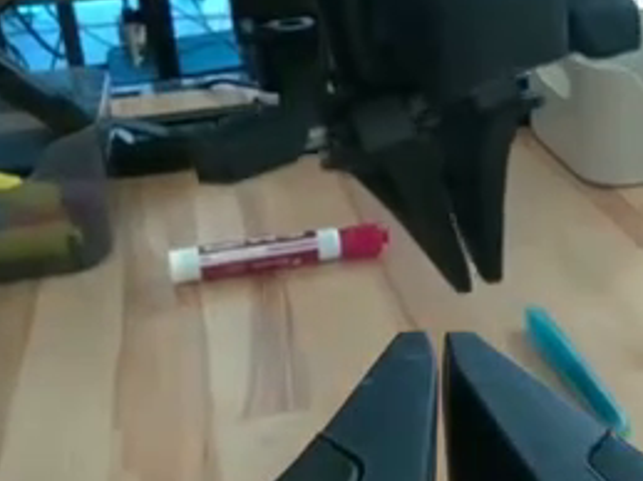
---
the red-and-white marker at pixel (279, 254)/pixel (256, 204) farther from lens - Pixel (256, 204).
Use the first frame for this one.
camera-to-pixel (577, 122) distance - 51.1 centimetres.
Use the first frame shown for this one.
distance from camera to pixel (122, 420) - 35.0 centimetres.
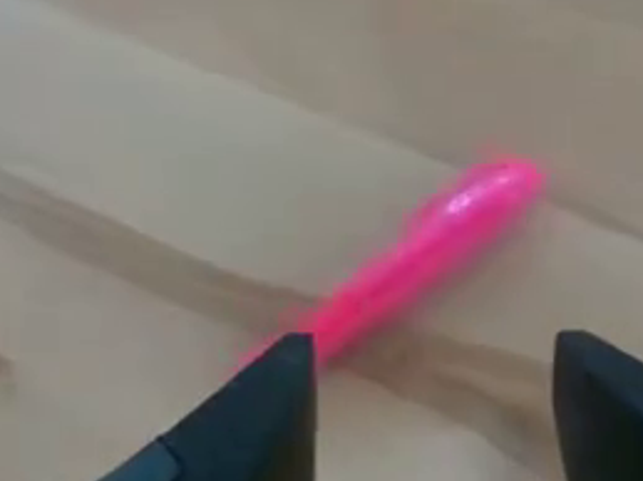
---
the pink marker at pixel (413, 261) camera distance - 18.3 centimetres.
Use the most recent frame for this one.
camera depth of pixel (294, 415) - 8.5 centimetres.
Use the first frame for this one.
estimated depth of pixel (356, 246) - 45.2 centimetres.
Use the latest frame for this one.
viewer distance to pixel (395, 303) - 18.9 centimetres.
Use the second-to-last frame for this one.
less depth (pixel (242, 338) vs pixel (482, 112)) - Pixel (482, 112).
